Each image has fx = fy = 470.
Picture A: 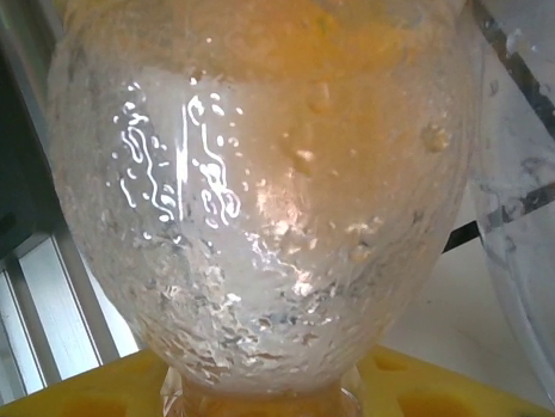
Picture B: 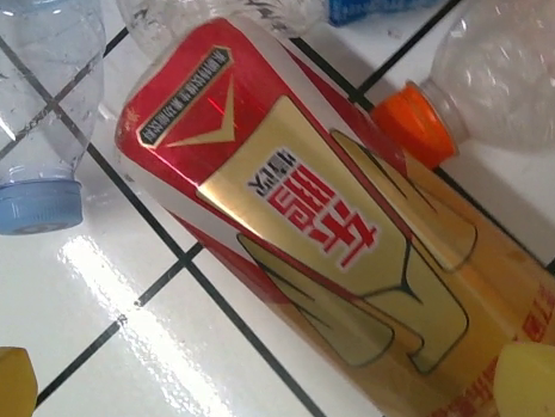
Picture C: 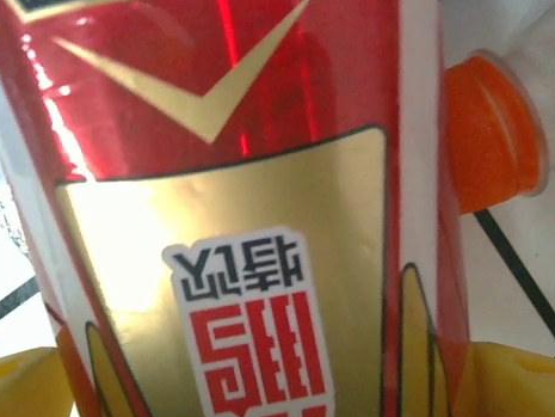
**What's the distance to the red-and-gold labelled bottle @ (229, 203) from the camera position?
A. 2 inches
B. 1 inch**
A

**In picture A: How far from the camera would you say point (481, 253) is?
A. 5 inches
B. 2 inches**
A

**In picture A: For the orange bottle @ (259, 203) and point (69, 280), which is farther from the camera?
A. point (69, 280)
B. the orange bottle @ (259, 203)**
A

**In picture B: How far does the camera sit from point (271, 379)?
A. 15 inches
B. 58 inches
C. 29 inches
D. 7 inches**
D

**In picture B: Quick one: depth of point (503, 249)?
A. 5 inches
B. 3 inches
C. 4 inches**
A

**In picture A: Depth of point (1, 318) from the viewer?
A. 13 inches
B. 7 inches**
B

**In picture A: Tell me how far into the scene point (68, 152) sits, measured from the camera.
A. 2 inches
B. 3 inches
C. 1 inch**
B

